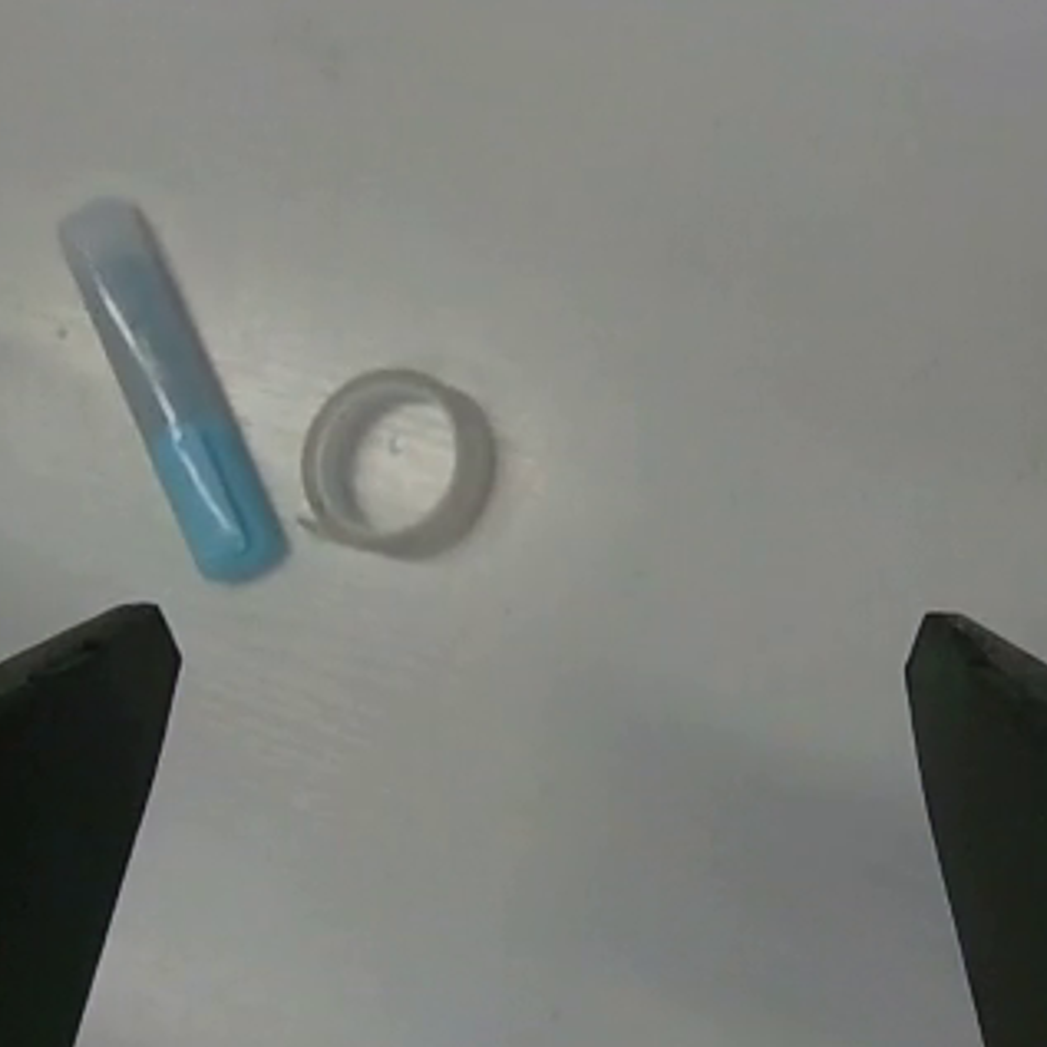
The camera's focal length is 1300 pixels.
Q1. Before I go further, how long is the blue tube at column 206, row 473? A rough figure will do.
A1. 12 centimeters

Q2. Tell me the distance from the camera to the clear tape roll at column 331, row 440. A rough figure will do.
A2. 37 centimeters

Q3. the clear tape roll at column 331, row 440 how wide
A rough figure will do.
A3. 6 centimeters

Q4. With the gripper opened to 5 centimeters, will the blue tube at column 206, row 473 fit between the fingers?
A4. yes

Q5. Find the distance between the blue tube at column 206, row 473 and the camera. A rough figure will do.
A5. 37 centimeters

